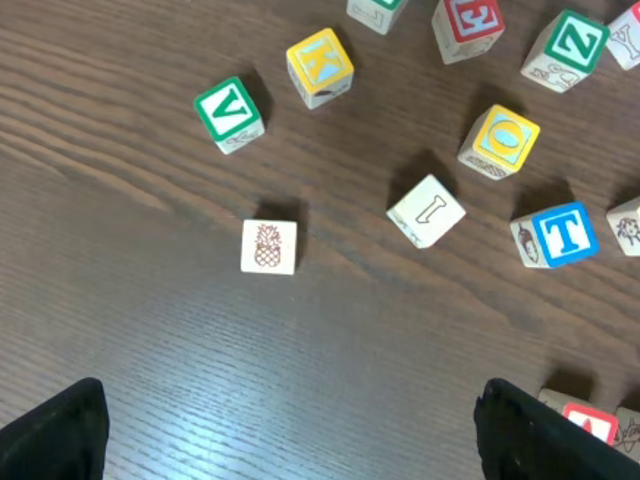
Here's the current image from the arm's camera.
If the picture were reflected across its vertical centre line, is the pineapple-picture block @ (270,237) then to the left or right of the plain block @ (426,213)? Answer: right
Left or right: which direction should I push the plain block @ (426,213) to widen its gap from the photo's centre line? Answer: right
